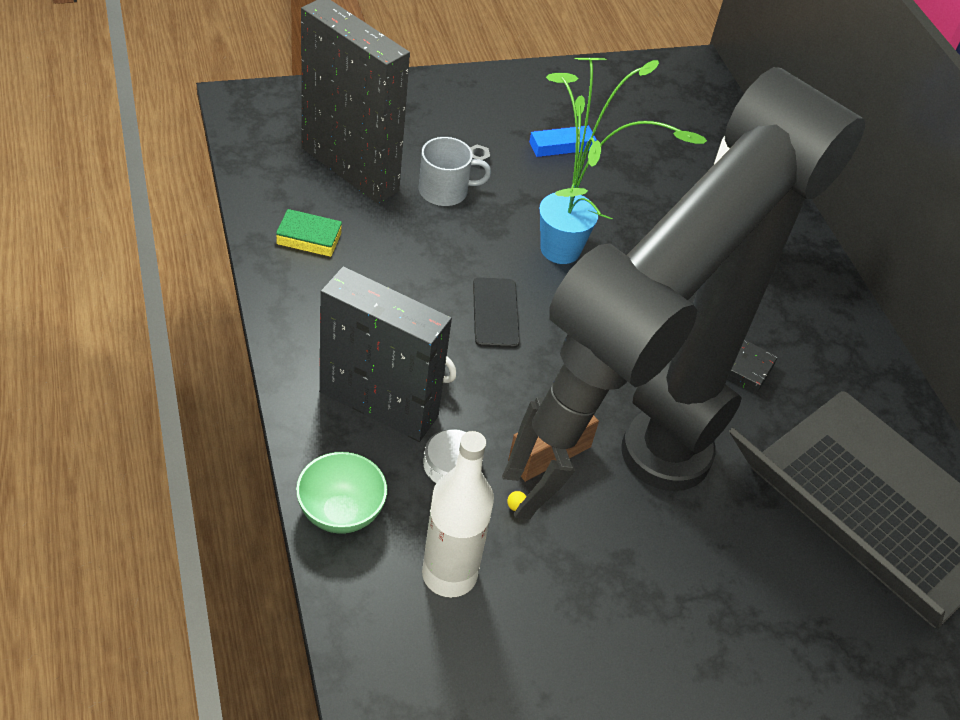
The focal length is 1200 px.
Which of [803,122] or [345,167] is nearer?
[803,122]

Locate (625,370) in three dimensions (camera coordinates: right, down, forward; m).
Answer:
(0.146, 0.011, 1.201)

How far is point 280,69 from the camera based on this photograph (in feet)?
12.21

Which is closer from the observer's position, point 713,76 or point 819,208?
point 819,208

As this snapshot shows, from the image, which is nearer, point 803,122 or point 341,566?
point 803,122

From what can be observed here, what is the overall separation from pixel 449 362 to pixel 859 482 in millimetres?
638

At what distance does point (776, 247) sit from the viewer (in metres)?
1.43

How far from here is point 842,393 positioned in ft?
6.23

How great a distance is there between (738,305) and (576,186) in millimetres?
525

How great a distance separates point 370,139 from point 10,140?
1.81 metres

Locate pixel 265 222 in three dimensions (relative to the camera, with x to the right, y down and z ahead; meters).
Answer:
(-0.363, -0.233, 2.023)

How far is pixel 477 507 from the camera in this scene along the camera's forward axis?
145.7 cm

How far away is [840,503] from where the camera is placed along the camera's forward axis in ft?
5.77

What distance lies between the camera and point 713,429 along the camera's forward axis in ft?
5.49

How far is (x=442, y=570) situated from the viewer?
5.101 feet

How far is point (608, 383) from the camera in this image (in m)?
1.25

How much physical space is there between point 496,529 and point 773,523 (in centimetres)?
40.7
